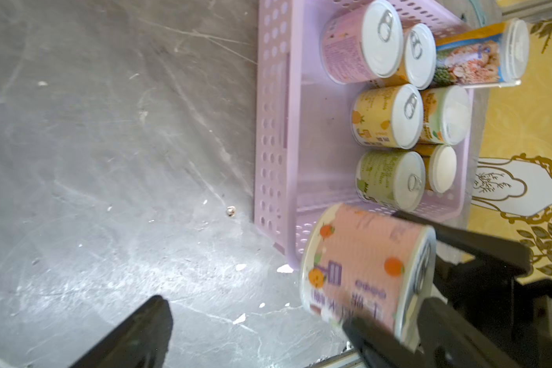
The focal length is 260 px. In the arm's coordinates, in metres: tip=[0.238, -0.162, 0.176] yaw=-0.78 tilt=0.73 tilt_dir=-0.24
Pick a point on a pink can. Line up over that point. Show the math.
Pink can: pixel (364, 269)
Going straight down, the gripper lands at: (171, 206)
Offset right in the picture ≈ 0.061 m
Offset up in the picture ≈ -0.010 m
Picture right, in the arm's axes = (cos(yaw), sin(yaw)) = (cos(-0.78), sin(-0.78)) = (0.711, -0.703)
Picture up, in the arm's axes = (-sin(yaw), cos(yaw)) = (0.703, 0.711)
Move = offset right × picture right + offset up × picture up = 0.061 × (0.711, -0.703) + (-0.010) × (0.703, 0.711) = (0.036, -0.050) m
Target = tip + move = (0.238, -0.162) + (0.036, -0.050) = (0.274, -0.212) m
Length of the move = √(0.036² + (-0.050)²) = 0.062 m
Lined up already (within 0.02 m)? 0.062 ≥ 0.02, so no
